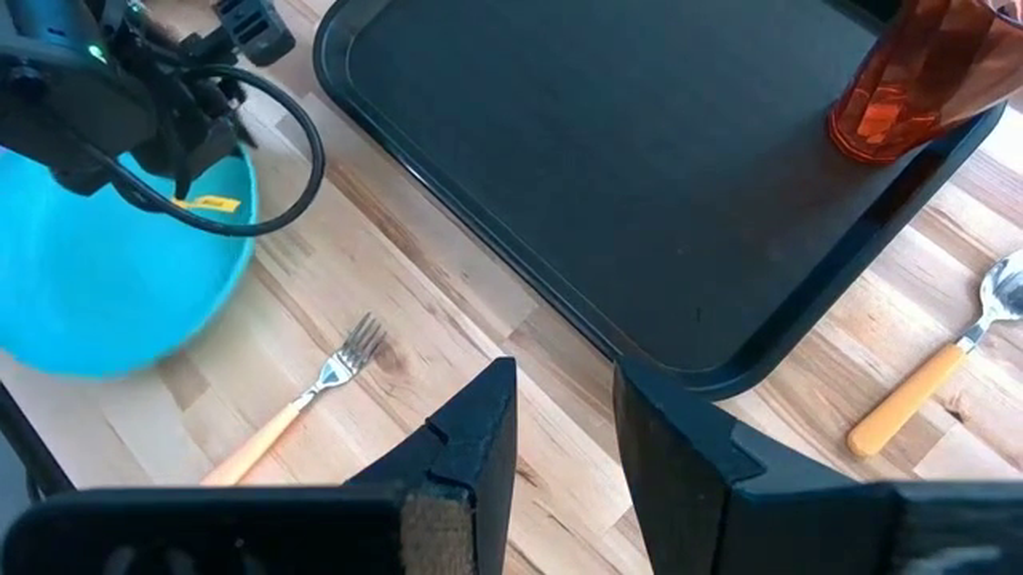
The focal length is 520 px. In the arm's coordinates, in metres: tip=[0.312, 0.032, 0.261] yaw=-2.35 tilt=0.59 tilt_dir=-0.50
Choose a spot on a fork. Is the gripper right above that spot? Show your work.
Fork: at (346, 361)
Spot straight below the gripper: (604, 391)
Gap right in the picture ≈ -0.197 m
Gap up in the picture ≈ 0.022 m
Picture right, in the arm's axes = (cos(yaw), sin(yaw)) = (cos(-2.35), sin(-2.35)) = (-0.703, -0.711)
Picture up, in the arm's axes = (-sin(yaw), cos(yaw)) = (0.711, -0.703)
Move = gap right × picture right + gap up × picture up = -0.197 × (-0.703, -0.711) + 0.022 × (0.711, -0.703) = (0.154, 0.125) m
Target = tip + move = (0.312, 0.032) + (0.154, 0.125) = (0.466, 0.157) m
Distance to move = √(0.154² + 0.125²) = 0.198 m
Lined up (within 0.02 m)? 0.198 ≥ 0.02, so no
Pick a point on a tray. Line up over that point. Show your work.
Tray: at (605, 125)
Spot straight below the gripper: (604, 391)
Gap right in the picture ≈ 0.006 m
Gap up in the picture ≈ 0.209 m
Picture right, in the arm's axes = (cos(yaw), sin(yaw)) = (cos(-2.35), sin(-2.35)) = (-0.703, -0.711)
Picture up, in the arm's axes = (-sin(yaw), cos(yaw)) = (0.711, -0.703)
Move = gap right × picture right + gap up × picture up = 0.006 × (-0.703, -0.711) + 0.209 × (0.711, -0.703) = (0.144, -0.151) m
Target = tip + move = (0.312, 0.032) + (0.144, -0.151) = (0.456, -0.119) m
Distance to move = √(0.144² + (-0.151)²) = 0.209 m
Lined up before the move (within 0.02 m)? 0.209 ≥ 0.02, so no
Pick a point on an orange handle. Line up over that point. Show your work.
Orange handle: at (889, 416)
Spot straight below the gripper: (604, 391)
Gap right in the picture ≈ 0.188 m
Gap up in the picture ≈ -0.015 m
Picture right, in the arm's axes = (cos(yaw), sin(yaw)) = (cos(-2.35), sin(-2.35)) = (-0.703, -0.711)
Picture up, in the arm's axes = (-sin(yaw), cos(yaw)) = (0.711, -0.703)
Move = gap right × picture right + gap up × picture up = 0.188 × (-0.703, -0.711) + (-0.015) × (0.711, -0.703) = (-0.143, -0.123) m
Target = tip + move = (0.312, 0.032) + (-0.143, -0.123) = (0.169, -0.091) m
Distance to move = √((-0.143)² + (-0.123)²) = 0.189 m
Lined up before the move (within 0.02 m)? 0.189 ≥ 0.02, so no
